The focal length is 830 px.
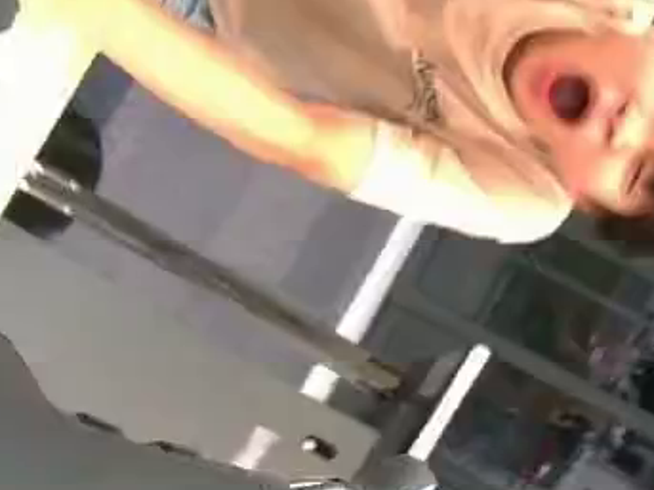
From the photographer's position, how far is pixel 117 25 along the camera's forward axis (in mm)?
679

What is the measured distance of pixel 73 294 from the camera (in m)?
1.253

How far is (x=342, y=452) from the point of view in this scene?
1028 millimetres

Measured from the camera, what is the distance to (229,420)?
1096 millimetres

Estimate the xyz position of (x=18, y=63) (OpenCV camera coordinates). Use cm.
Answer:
(-21.2, -12.7, 66.4)

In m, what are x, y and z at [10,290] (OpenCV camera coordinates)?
(-0.429, 0.068, 1.282)

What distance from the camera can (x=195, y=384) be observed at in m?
1.134

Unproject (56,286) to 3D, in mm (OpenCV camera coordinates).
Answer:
(-366, 62, 1268)

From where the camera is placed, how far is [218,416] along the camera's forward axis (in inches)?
43.42

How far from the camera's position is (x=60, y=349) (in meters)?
1.213

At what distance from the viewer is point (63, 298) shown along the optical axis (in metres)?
1.254

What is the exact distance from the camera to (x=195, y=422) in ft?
3.634
